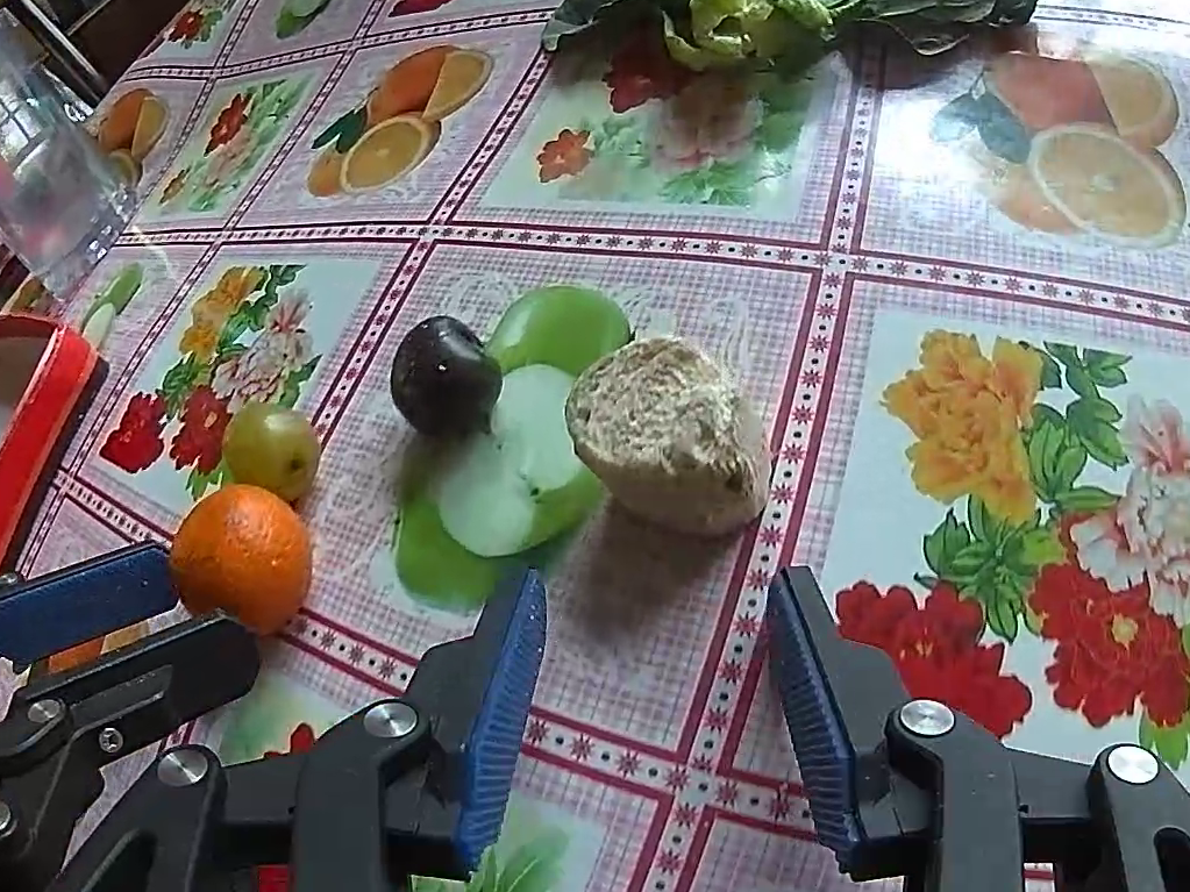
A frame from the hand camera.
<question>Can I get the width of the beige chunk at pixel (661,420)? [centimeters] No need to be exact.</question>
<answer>roughly 3 centimeters</answer>
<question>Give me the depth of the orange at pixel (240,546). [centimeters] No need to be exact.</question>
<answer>13 centimeters or so.</answer>
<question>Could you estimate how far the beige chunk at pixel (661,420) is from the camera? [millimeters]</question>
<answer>It's roughly 128 millimeters from the lens.</answer>
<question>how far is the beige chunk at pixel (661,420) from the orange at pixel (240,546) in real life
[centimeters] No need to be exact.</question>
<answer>Around 9 centimeters, point to point.</answer>
